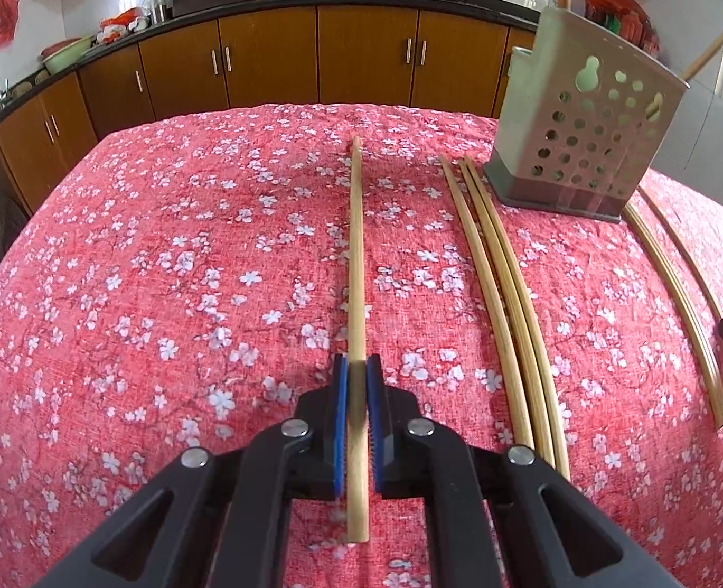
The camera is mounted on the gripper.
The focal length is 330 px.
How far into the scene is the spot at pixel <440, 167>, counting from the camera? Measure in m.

0.234 meters

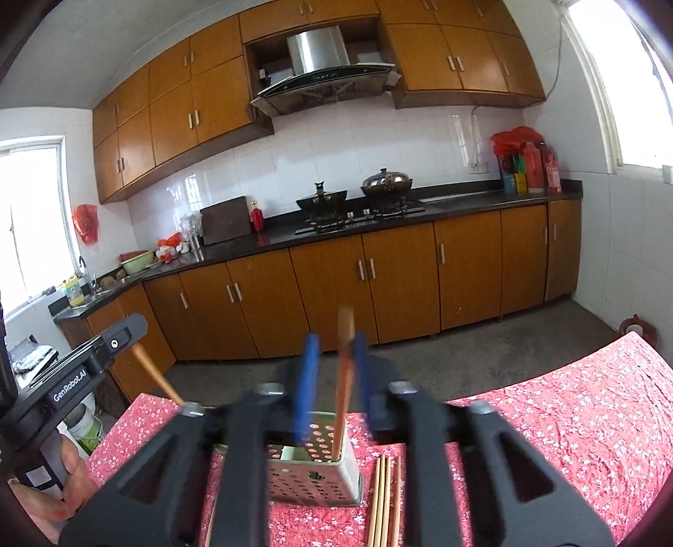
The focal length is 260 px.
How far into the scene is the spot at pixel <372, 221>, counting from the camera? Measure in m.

1.322 meters

